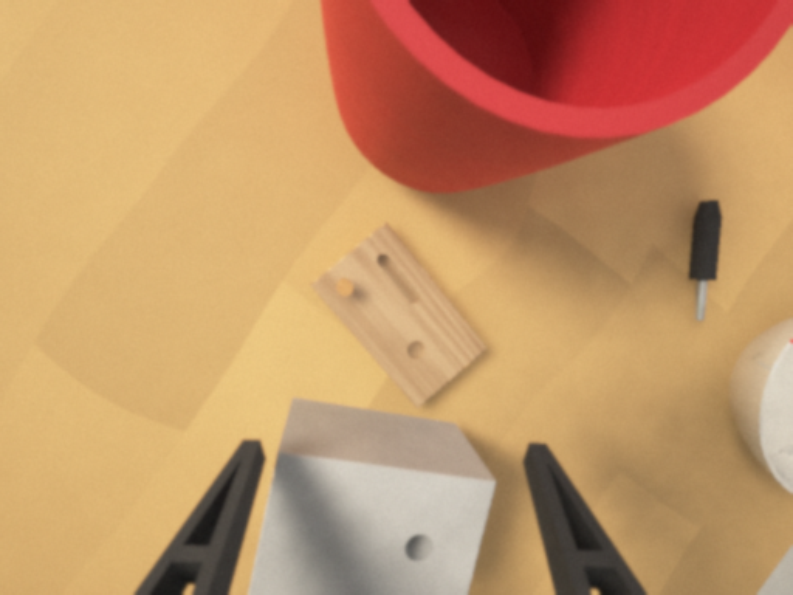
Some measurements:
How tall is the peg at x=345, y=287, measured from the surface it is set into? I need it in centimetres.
0.8 cm.

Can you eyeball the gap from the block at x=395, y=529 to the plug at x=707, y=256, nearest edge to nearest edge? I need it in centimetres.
11.4 cm.

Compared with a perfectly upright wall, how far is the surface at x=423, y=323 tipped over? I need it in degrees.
90°.

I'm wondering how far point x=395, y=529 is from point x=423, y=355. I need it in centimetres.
6.0 cm.

